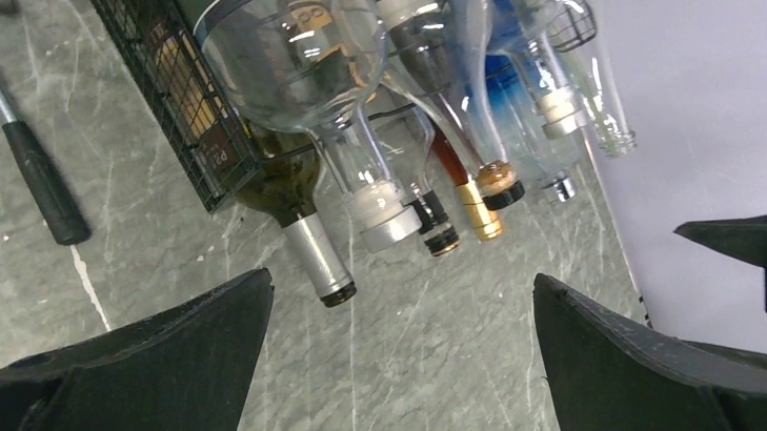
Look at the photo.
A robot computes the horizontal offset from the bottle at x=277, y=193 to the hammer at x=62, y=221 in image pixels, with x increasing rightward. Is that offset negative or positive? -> negative
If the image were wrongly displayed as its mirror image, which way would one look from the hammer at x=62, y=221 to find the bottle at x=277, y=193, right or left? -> left
